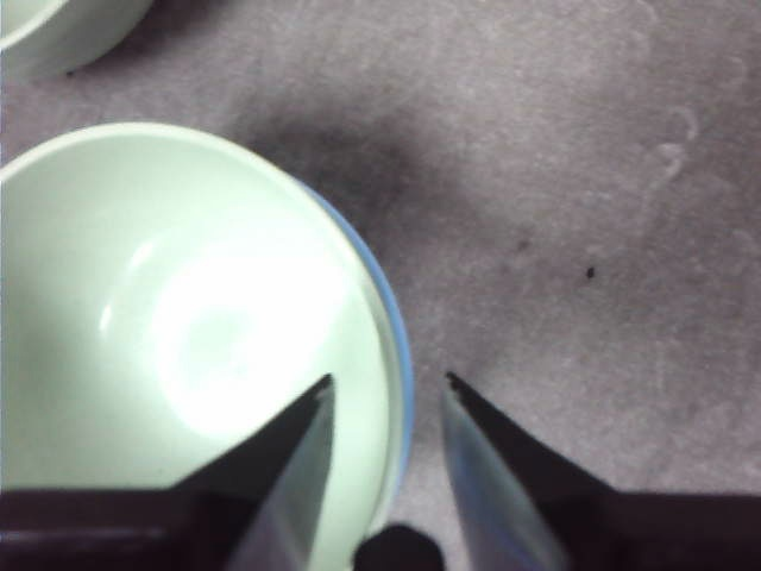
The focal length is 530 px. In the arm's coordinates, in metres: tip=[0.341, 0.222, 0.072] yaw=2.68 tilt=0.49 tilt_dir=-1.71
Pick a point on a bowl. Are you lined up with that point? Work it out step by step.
Bowl: at (183, 286)
Where the gripper would land: (389, 387)
Error right in the image ~ -0.085 m
Error up in the image ~ 0.030 m
Image right, in the arm's axes = (cos(yaw), sin(yaw)) = (cos(2.68), sin(2.68)) = (-0.895, 0.445)
Image up, in the arm's axes = (-sin(yaw), cos(yaw)) = (-0.445, -0.895)
Move = error right * image right + error up * image up = -0.085 * (-0.895, 0.445) + 0.030 * (-0.445, -0.895) = (0.063, -0.065) m
New position = tip + move = (0.341, 0.222) + (0.063, -0.065) = (0.404, 0.157) m
Distance to move = sqrt(0.063**2 + (-0.065)**2) = 0.091 m
Lined up (within 0.02 m)? 0.091 >= 0.02, so no
